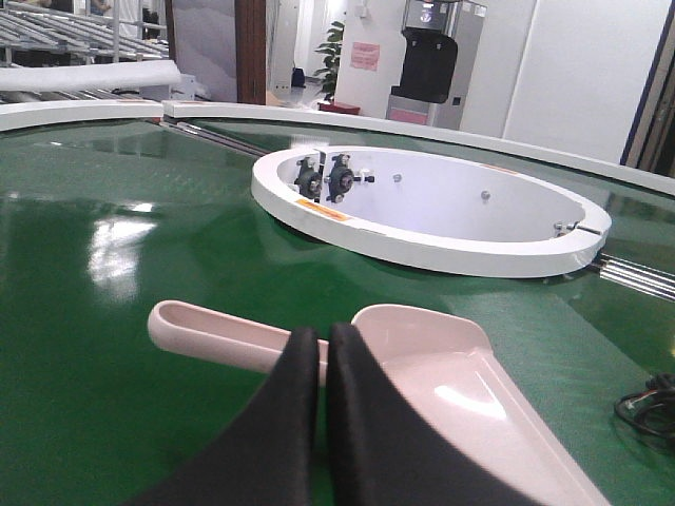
Operator: Distance and direction, both horizontal and vertical, from the gripper's aim to the dustpan at x=454, y=369?
Robot: Right by 11 cm and down by 20 cm.
Operator: How much does the wrist need to advance for the fingertips to be even with the dustpan at x=454, y=369?
Robot: 26 cm.
